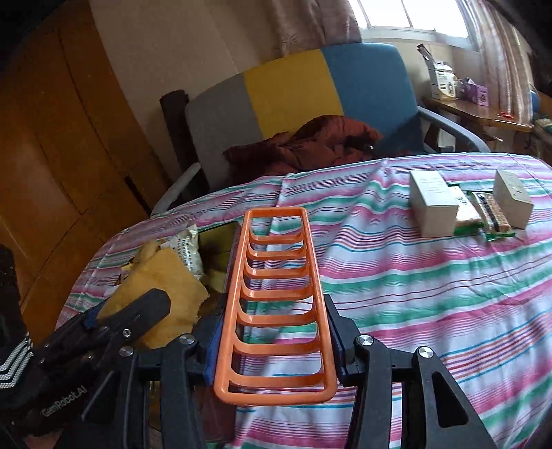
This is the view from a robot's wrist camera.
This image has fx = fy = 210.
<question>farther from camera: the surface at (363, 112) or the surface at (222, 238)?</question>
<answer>the surface at (363, 112)</answer>
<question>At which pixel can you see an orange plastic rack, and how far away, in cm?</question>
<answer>(276, 296), 11.5 cm</answer>
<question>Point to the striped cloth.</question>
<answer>(431, 294)</answer>
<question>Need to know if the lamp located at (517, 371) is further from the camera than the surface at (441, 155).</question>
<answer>no lamp in this image</answer>
